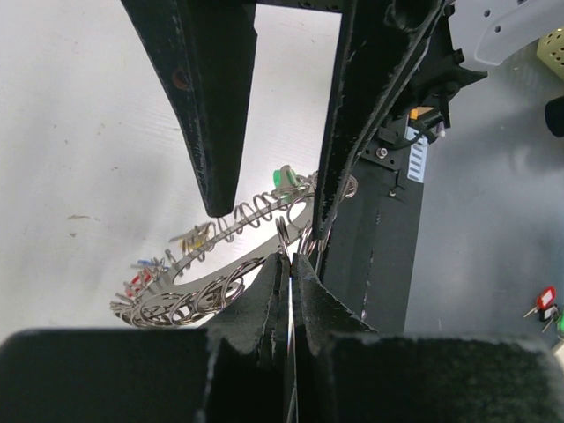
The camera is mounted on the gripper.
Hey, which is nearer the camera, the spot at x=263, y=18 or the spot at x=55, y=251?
spot at x=55, y=251
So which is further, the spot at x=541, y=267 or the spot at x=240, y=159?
spot at x=541, y=267
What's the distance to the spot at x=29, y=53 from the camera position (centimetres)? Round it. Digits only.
36
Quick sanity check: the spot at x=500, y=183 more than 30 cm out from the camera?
yes
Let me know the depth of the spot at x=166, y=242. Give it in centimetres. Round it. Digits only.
38
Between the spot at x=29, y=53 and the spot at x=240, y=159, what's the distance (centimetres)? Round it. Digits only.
33
